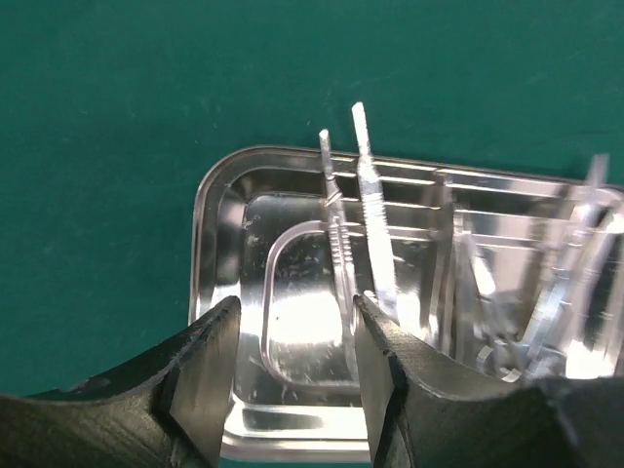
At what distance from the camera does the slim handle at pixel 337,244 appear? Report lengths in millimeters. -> 196 millimeters
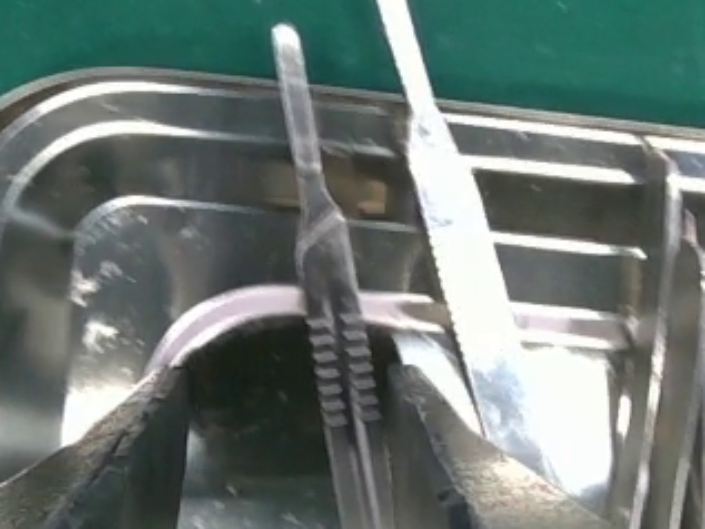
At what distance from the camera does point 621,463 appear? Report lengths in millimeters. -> 160 millimeters
